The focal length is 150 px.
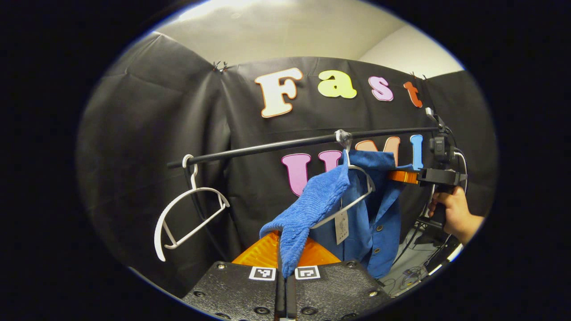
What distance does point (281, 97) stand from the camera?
26.97 inches

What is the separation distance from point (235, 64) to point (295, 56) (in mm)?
406

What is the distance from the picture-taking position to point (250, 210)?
73.6 cm

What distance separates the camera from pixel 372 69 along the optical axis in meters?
0.638

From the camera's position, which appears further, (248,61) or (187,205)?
(248,61)

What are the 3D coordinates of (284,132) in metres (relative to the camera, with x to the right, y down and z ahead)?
(-0.003, -0.173, 0.704)

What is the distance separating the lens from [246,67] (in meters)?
0.702

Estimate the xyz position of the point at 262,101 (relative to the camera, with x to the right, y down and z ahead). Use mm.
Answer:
(-119, -374, 701)

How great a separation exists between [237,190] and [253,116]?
463 mm

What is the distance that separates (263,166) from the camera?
2.373ft

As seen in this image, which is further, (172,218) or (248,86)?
(248,86)

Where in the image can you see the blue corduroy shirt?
(361, 223)

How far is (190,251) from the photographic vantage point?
13.16 inches

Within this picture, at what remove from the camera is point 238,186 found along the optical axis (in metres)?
0.727

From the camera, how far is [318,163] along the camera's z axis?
70.3cm

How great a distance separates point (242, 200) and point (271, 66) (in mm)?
926

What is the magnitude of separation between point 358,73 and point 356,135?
74.0cm

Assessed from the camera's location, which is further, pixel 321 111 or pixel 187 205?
pixel 321 111
